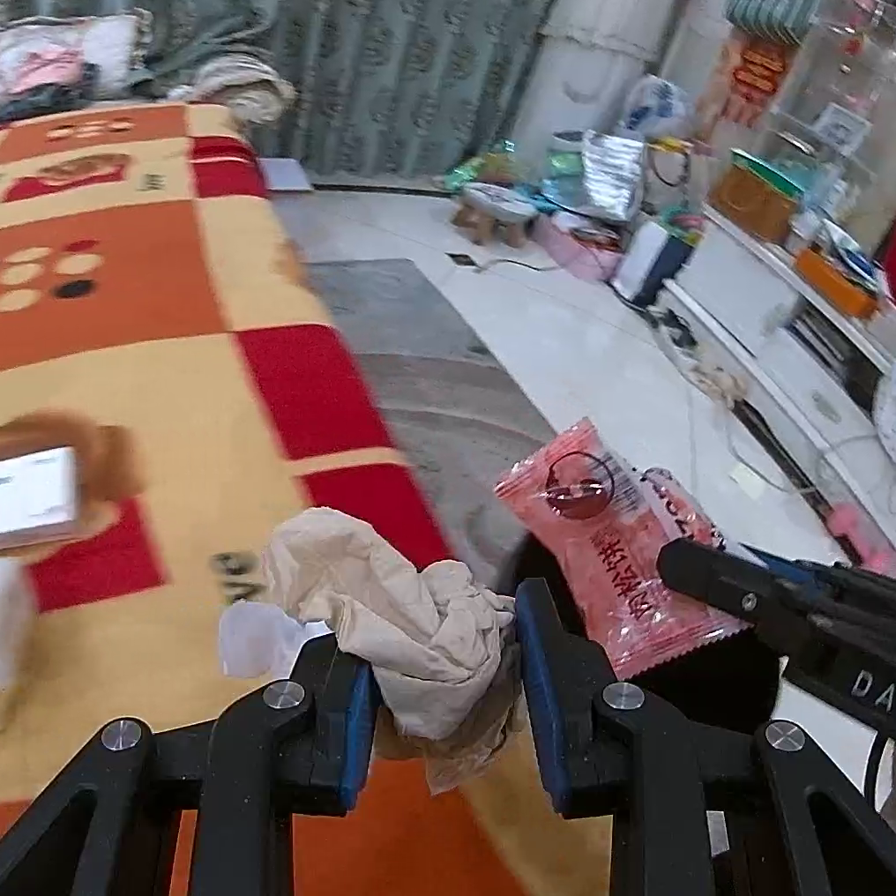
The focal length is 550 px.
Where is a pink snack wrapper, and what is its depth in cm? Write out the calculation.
Location: (608, 519)
Edge pixels: (568, 585), (695, 502)
Size in the image = sqrt((695 - 568)**2 + (585 - 502)**2) = 152 px
Physical size ~ 5.0 cm
Depth = focal length * physical size / size in the image = 550 * 5.0 / 152 = 18.1 cm
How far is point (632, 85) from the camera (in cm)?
173.7
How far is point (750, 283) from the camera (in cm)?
138.7
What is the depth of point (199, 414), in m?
0.29
